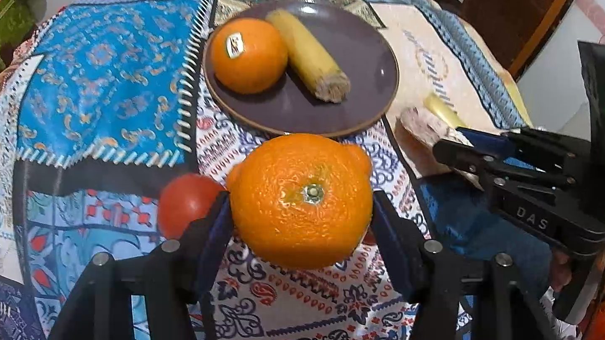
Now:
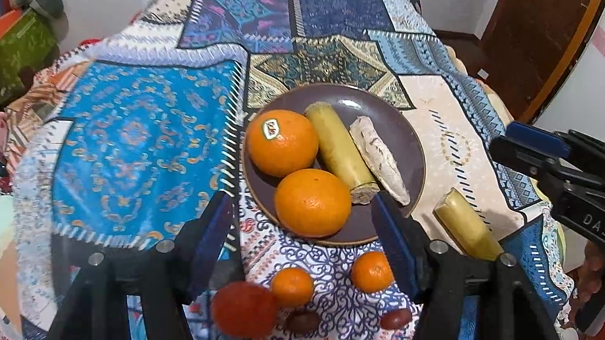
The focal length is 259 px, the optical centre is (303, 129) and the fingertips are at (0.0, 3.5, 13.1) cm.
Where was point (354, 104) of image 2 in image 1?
[320, 14]
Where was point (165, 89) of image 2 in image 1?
[135, 17]
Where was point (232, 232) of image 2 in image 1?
[188, 131]
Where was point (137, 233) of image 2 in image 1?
[92, 141]
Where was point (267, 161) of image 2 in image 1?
[229, 66]
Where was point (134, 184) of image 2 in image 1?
[96, 100]
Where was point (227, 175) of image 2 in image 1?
[187, 77]
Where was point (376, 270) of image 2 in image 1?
[348, 158]
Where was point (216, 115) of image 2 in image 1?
[182, 29]
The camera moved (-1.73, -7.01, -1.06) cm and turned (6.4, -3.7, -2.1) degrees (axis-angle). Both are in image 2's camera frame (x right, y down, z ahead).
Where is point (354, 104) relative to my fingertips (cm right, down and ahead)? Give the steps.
Match in image 1: (320, 14)
Lens distortion: too large to triangulate
Depth by eye ≈ 30.9 cm
Right of the camera = (x − centre x) × depth / focal length = (354 − 303) × 30.9 / 259 = 6.1 cm
Down from the camera = (y − centre y) × depth / focal length = (104 − 129) × 30.9 / 259 = -3.0 cm
Offset = (right, down, depth) − fingertips = (6.1, -3.0, 30.9) − (0.0, 3.5, 13.1) = (6.1, -6.5, 17.8) cm
If I closed now, would that point be between the fingertips? no
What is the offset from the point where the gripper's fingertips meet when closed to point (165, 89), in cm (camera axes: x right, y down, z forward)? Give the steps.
Match in image 1: (135, 17)
Lens distortion: too large to triangulate
Depth by eye ≈ 29.7 cm
Right of the camera ≈ -17.8 cm
Down from the camera ≈ -5.1 cm
Offset = (right, down, depth) − fingertips = (-17.8, -5.1, 29.7) − (0.0, 3.5, 13.1) = (-17.8, -8.6, 16.6) cm
If I closed now, would that point be between the fingertips? no
